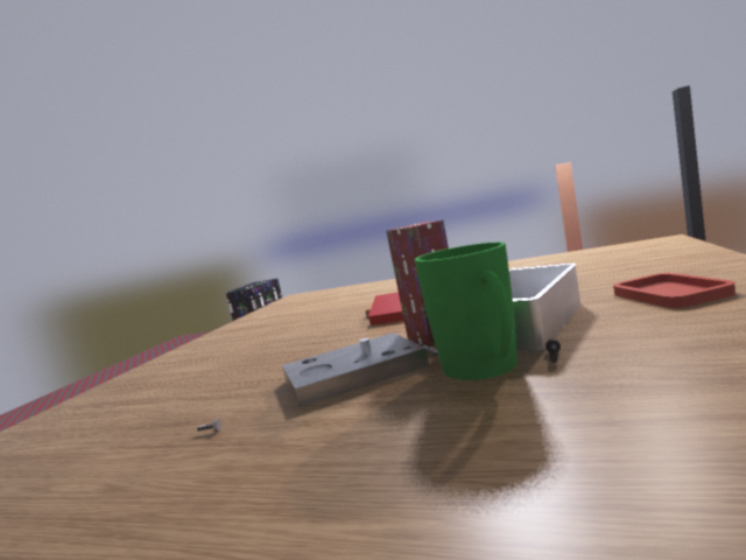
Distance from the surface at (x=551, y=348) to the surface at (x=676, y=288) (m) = 0.28
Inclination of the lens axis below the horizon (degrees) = 8
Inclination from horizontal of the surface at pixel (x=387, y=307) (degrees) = 13
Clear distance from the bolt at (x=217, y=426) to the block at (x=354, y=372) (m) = 0.08
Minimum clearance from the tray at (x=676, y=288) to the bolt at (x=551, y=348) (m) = 0.18
